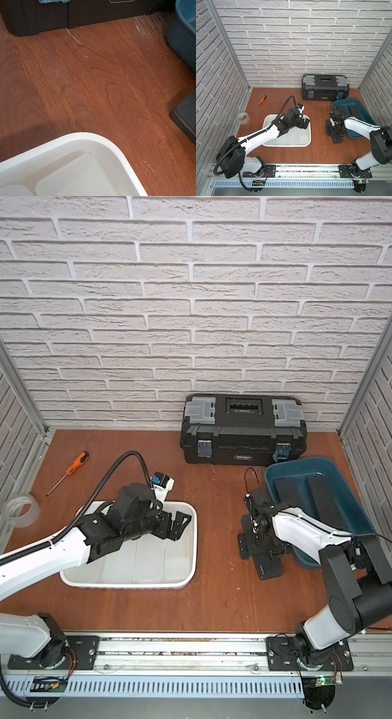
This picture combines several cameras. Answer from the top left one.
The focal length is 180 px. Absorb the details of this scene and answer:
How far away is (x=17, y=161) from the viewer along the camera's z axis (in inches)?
6.74

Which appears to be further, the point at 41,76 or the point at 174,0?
the point at 174,0

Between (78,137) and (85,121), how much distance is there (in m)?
0.086

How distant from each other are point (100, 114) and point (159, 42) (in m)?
0.212

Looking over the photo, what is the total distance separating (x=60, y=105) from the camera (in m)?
0.284

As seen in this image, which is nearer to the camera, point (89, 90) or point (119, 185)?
point (119, 185)

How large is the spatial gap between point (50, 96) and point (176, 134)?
0.215 m

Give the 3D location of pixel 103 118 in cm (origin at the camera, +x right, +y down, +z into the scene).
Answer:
(0.9, 3.2, 28.2)

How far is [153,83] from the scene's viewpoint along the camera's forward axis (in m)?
0.330

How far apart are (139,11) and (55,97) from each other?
251mm

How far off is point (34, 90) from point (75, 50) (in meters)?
0.102

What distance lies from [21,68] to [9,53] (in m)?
0.033

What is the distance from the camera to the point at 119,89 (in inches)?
12.32

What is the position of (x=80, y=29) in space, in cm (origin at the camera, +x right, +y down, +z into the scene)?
(-3.1, -11.8, 36.3)

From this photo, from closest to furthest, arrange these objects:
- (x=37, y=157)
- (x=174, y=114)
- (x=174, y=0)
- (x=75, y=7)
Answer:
(x=37, y=157), (x=174, y=114), (x=75, y=7), (x=174, y=0)

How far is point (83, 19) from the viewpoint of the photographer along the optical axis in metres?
0.349

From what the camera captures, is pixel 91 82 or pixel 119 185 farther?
pixel 91 82

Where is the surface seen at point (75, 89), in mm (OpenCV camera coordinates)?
(-35, -11, 300)

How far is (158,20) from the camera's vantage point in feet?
1.360

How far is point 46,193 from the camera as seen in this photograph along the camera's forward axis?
7.02 inches

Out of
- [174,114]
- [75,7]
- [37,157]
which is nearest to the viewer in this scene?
[37,157]

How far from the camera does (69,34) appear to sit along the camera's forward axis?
13.95 inches

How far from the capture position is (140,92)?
317 millimetres
